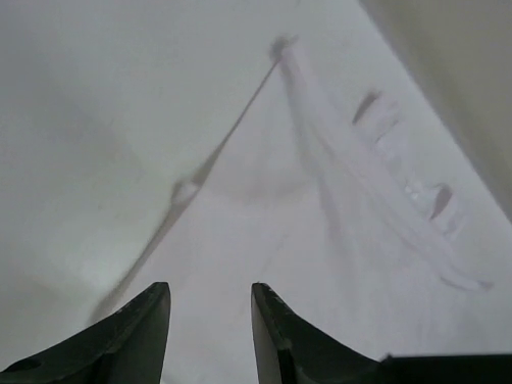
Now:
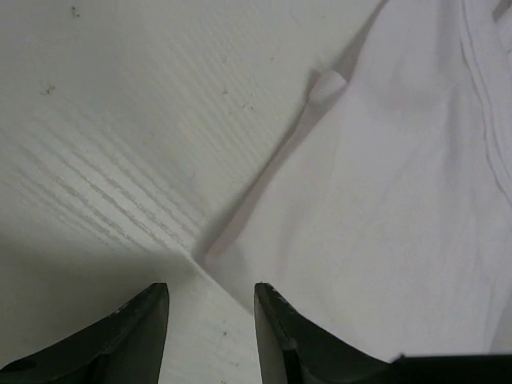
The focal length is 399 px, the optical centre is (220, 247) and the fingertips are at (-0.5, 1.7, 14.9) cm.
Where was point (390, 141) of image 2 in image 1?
[260, 222]
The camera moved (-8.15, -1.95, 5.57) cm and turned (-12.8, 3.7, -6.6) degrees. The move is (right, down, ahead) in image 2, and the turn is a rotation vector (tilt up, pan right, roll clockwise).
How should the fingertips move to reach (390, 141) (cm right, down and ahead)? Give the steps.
Match in image 1: (260, 222)
Lens distortion: small
Corrected for the turn = (260, 222) rotated by (12.8, -3.7, 6.6) degrees = (243, 134)
Shift in x = 243 - 390 = -147 px
Pixels from centre = 243 - 220 = 23 px
Depth = (focal length × move right - pixels from centre × move ahead) / shift = (399 × (-8.15) - 23 × 5.57) / (-147) = (-3251.85 - 128.11) / (-147) = -3379.96 / (-147) = 23.0 cm
Right of the camera = (x - centre x) × depth / focal length = (390 - 220) × 23.0 / 399 = 9.8 cm
Down from the camera = (y - centre y) × depth / focal length = (141 - 247) × 23.0 / 399 = -6.1 cm
From the fingertips = (right, down, depth) - fingertips = (9.8, -6.1, 23.0) - (-0.5, 1.7, 14.9) = (10.3, -7.8, 8.1) cm
Would the fingertips close on that exact spot? no
